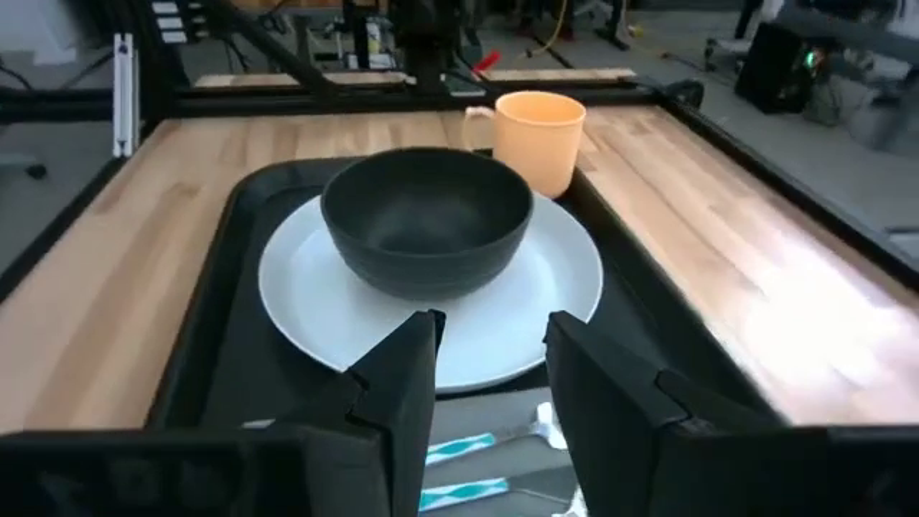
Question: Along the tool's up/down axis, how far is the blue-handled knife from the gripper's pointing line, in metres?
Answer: down: 0.142 metres

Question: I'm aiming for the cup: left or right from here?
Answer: right

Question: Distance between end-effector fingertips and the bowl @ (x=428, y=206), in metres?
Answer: 0.286 metres

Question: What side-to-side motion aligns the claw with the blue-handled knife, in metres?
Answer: right: 0.039 metres

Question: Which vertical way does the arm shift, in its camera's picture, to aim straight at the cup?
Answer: up

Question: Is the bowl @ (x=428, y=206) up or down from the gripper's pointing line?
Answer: down

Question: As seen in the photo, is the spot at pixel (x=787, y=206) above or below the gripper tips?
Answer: above

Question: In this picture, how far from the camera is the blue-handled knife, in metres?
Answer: 0.246 metres

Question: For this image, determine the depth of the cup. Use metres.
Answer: 0.471 metres

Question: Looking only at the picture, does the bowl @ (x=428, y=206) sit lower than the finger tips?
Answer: no

